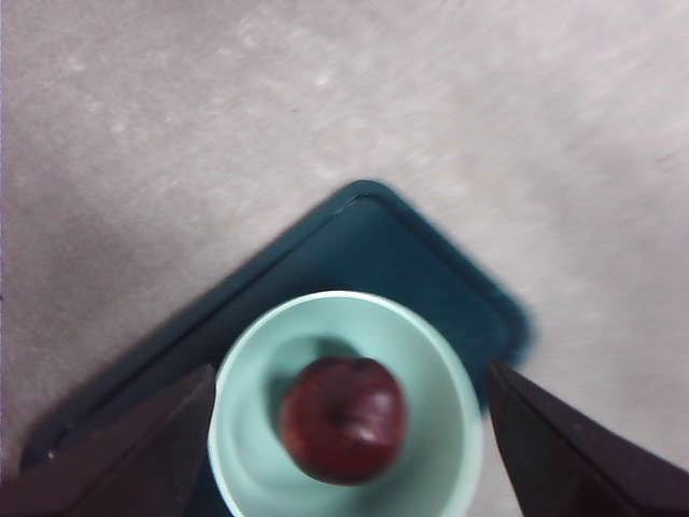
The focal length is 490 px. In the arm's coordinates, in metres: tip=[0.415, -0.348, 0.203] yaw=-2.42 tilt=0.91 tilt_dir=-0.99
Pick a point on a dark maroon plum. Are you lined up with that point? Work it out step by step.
Dark maroon plum: at (345, 418)
Going straight down, the gripper lands at: (310, 458)
Gap right in the picture ≈ 0.014 m
Gap up in the picture ≈ 0.014 m
Picture right, in the arm's axes = (cos(yaw), sin(yaw)) = (cos(-2.42), sin(-2.42)) = (-0.751, -0.661)
Picture up, in the arm's axes = (-sin(yaw), cos(yaw)) = (0.661, -0.751)
Move = gap right × picture right + gap up × picture up = 0.014 × (-0.751, -0.661) + 0.014 × (0.661, -0.751) = (-0.001, -0.020) m
Goal = tip + move = (0.415, -0.348) + (-0.001, -0.020) = (0.414, -0.368) m
Distance to move = √((-0.001)² + (-0.020)²) = 0.02002 m
Lined up (within 0.02 m)? 0.02002 ≥ 0.02, so no
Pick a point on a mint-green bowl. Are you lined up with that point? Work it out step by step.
Mint-green bowl: at (440, 373)
Going straight down, the gripper lands at: (310, 458)
Gap right in the picture ≈ 0.065 m
Gap up in the picture ≈ 0.040 m
Picture right, in the arm's axes = (cos(yaw), sin(yaw)) = (cos(-2.42), sin(-2.42)) = (-0.751, -0.661)
Picture up, in the arm's axes = (-sin(yaw), cos(yaw)) = (0.661, -0.751)
Move = gap right × picture right + gap up × picture up = 0.065 × (-0.751, -0.661) + 0.040 × (0.661, -0.751) = (-0.022, -0.073) m
Goal = tip + move = (0.415, -0.348) + (-0.022, -0.073) = (0.393, -0.421) m
Distance to move = √((-0.022)² + (-0.073)²) = 0.076 m
Lined up (within 0.02 m)? 0.076 ≥ 0.02, so no
